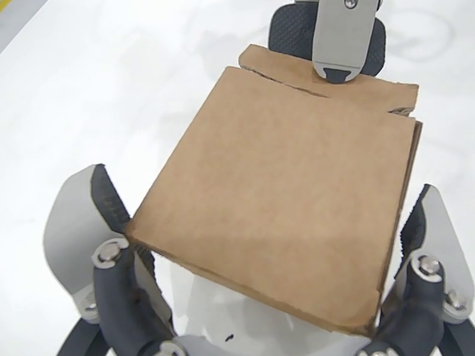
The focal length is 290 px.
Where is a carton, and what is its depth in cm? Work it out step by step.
Pixel: (281, 193)
Opposite edges: (169, 157), (400, 214)
Size in pixels = sqrt((400 - 169)**2 + (214 - 157)**2) = 238 px
Physical size ~ 8.2 cm
Distance = focal length * physical size / size in pixels = 290 * 8.2 / 238 = 10.0 cm
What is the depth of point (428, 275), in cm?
8.1
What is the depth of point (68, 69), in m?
0.24
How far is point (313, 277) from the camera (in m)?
0.08
